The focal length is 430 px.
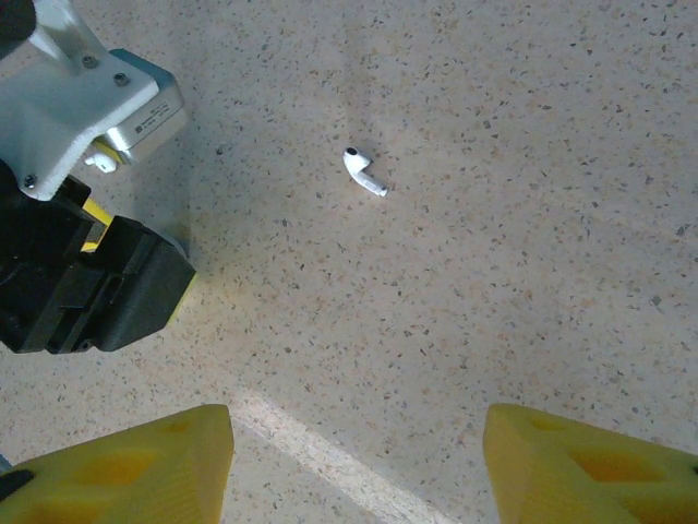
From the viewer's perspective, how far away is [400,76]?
0.236 meters

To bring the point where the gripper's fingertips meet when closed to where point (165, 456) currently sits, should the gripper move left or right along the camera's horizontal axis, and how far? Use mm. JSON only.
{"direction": "left", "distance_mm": 31}

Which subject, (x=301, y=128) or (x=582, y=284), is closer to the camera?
(x=582, y=284)

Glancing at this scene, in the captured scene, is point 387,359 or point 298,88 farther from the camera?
point 298,88

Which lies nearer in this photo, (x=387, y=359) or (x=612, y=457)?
(x=612, y=457)

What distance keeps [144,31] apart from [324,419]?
309mm

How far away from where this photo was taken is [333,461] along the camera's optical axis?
8.98 inches

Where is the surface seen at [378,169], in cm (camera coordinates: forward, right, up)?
(23.5, 1.6, 5.3)

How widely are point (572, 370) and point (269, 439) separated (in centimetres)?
16.4

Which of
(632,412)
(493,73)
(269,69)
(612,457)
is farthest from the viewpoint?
(269,69)

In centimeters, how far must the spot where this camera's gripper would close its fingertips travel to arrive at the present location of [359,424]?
14.1

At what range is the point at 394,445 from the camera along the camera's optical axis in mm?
217

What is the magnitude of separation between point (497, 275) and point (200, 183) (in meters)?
0.197

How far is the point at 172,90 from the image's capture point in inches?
7.34

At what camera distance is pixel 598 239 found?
0.192m

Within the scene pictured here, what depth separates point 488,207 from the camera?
21.2 centimetres

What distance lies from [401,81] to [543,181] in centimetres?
9.5

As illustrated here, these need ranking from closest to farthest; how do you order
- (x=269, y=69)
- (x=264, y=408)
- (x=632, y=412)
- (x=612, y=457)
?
(x=612, y=457) < (x=632, y=412) < (x=264, y=408) < (x=269, y=69)

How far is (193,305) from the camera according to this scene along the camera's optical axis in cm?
27.4

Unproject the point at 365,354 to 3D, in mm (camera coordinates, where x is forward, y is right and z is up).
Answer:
(228, 8, -47)

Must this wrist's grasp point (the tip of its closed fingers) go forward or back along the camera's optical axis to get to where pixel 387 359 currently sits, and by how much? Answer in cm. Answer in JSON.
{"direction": "forward", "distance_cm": 13.0}

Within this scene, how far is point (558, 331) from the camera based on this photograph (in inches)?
7.64

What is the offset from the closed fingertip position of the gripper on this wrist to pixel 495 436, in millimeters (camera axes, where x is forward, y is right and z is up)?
(-6, 28, 0)

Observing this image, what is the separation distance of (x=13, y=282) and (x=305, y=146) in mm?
158

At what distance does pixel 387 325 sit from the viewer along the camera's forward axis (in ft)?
0.737

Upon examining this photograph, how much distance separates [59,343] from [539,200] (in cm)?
22.2

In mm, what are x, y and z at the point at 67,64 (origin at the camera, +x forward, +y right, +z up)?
(174, -117, 83)
